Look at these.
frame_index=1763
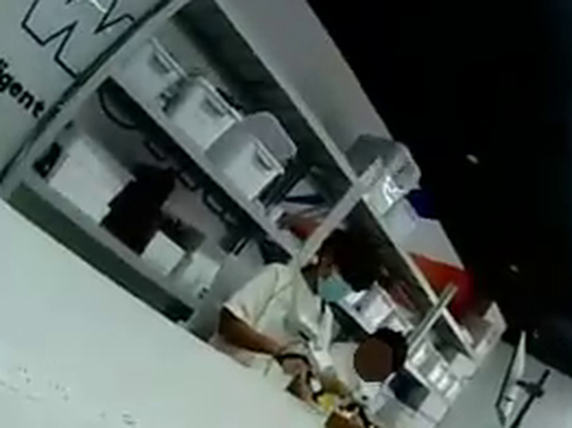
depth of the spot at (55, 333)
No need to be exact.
46 cm
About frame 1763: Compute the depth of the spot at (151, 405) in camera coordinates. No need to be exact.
48 cm
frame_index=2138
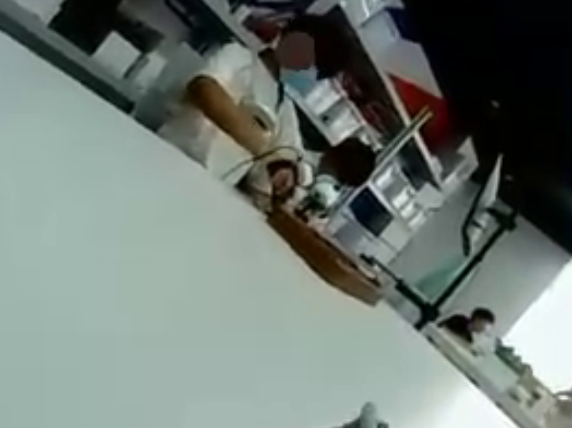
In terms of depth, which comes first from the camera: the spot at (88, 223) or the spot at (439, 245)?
the spot at (88, 223)
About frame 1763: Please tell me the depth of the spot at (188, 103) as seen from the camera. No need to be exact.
205 cm
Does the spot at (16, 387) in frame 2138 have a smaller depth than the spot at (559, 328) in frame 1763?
yes
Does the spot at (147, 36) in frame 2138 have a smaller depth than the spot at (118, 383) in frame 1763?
no
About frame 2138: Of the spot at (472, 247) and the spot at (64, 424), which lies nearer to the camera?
the spot at (64, 424)
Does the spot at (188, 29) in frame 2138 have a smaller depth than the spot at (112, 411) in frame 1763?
no
